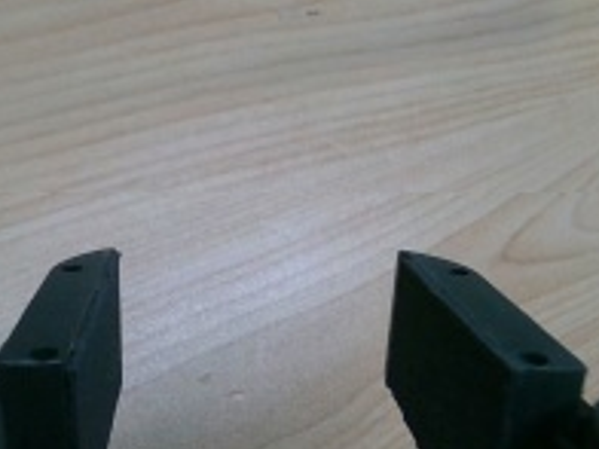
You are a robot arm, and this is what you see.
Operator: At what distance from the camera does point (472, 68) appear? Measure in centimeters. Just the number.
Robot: 24.1
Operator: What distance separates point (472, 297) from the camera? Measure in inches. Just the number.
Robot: 3.5
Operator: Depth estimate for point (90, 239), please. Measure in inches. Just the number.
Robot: 5.7
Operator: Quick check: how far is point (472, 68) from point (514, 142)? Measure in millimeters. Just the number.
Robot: 35
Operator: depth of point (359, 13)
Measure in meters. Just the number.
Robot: 0.242
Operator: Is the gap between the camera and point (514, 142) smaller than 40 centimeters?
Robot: yes
